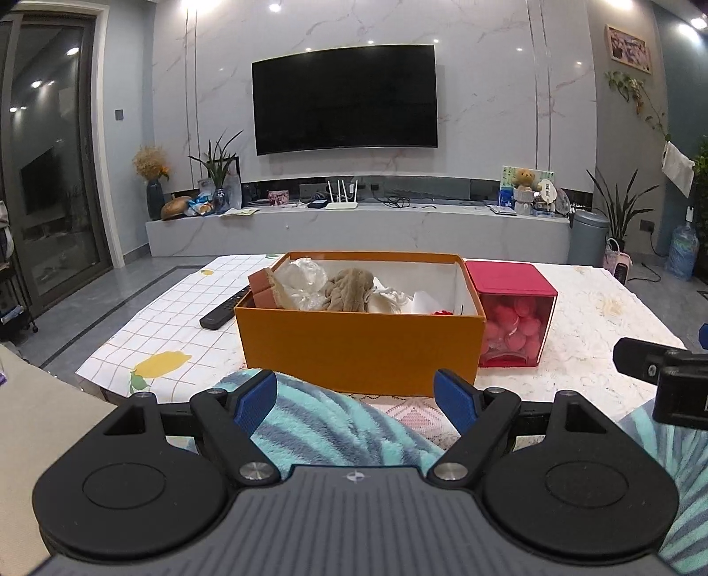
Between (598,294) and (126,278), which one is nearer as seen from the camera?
(598,294)

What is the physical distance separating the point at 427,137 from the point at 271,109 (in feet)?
3.222

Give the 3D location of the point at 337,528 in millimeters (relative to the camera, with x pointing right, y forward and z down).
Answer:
(-3, 47, 39)

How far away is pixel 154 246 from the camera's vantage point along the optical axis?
7.360 ft

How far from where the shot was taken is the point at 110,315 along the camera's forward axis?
1443 millimetres

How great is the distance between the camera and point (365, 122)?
1.758m

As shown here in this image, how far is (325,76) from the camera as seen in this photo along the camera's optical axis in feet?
5.413

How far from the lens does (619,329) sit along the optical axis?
0.467 meters

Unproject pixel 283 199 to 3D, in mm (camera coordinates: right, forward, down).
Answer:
(-473, 2167, -678)

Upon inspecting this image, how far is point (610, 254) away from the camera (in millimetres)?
1517

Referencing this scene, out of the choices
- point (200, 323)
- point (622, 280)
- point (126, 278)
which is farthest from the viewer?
point (126, 278)

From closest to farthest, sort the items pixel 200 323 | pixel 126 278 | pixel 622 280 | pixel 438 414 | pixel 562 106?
pixel 438 414
pixel 200 323
pixel 622 280
pixel 562 106
pixel 126 278

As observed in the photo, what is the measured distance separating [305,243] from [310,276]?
1.579 metres

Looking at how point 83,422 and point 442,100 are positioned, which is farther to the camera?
point 442,100

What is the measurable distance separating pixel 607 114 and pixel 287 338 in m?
2.415

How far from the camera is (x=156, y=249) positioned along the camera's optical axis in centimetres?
225.9

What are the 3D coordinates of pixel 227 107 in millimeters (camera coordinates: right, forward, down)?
(-851, 1871, -1307)

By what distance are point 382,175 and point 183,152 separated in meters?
1.487

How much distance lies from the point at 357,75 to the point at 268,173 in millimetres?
877

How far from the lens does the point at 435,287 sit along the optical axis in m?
0.522

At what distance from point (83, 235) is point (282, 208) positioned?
5.112 feet

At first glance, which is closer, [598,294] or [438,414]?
[438,414]

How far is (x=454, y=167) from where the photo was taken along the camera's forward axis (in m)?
1.858
